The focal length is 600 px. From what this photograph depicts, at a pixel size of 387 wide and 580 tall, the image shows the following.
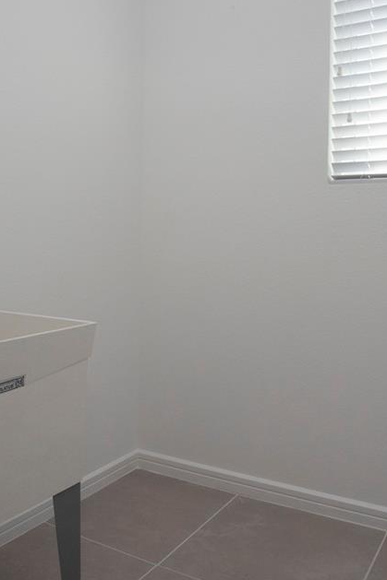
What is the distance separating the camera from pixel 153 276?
7.47 feet

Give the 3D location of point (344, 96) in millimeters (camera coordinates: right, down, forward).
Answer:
(475, -610, 1866)

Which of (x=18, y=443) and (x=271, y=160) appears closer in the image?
(x=18, y=443)

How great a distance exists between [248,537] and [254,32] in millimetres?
1609

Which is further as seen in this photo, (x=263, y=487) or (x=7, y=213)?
(x=263, y=487)

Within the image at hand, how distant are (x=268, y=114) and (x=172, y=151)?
1.31 ft

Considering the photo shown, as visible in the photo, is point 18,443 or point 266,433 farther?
point 266,433

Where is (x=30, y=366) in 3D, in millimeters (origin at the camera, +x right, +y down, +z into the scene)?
(-293, 136, 1087)

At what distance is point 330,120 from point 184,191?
58cm

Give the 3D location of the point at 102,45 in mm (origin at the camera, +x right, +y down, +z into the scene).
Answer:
(-314, -841, 2029)

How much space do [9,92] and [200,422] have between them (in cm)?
129

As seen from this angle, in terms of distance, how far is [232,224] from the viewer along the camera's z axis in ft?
6.84

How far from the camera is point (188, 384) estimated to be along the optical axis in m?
2.23

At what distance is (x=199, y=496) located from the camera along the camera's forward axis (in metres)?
2.11

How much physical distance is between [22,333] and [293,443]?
107 cm

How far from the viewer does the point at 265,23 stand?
196 cm

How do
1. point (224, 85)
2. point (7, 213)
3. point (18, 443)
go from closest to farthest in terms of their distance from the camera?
point (18, 443), point (7, 213), point (224, 85)

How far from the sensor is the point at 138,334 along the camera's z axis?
2325 millimetres

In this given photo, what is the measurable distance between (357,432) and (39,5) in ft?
5.34

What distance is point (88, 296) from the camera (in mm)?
2046

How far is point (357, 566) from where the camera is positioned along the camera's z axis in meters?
1.68

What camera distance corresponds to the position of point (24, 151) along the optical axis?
1744mm

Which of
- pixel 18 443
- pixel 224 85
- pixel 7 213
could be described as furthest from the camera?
pixel 224 85
